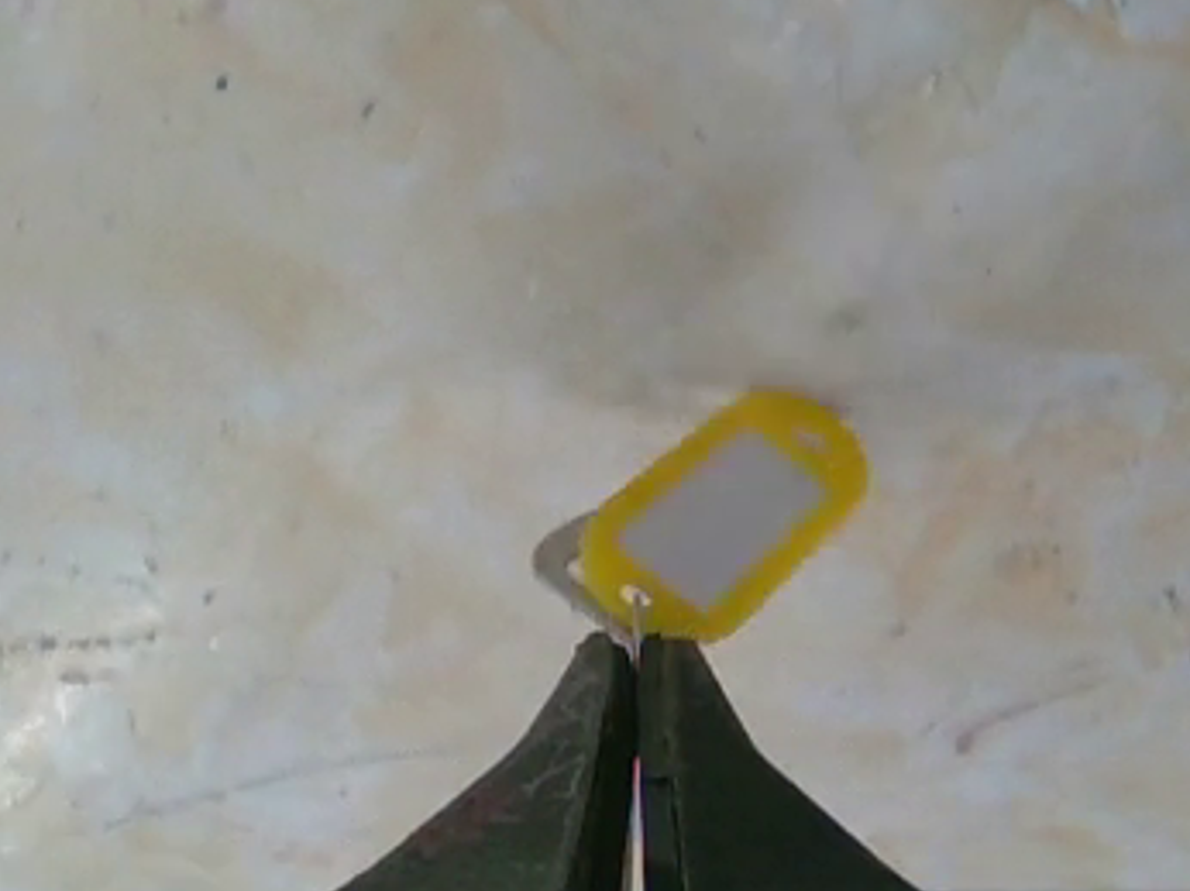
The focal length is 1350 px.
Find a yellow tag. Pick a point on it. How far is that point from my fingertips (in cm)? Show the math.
Where the fingertips would meet: at (646, 655), depth ≈ 14.9 cm
Yellow tag: at (737, 503), depth ≈ 17.1 cm
Forward = object depth - fingertip depth = 17.1 - 14.9 = 2.2 cm
Right of the fingertips ≈ 1.1 cm
Down from the fingertips ≈ -1.6 cm
Distance = sqrt(forward^2 + right^2 + down^2) = sqrt(2.2^2 + 1.1^2 + (-1.6)^2) = 2.9 cm
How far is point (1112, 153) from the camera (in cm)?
16.7
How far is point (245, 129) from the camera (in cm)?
15.8
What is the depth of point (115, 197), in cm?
16.1
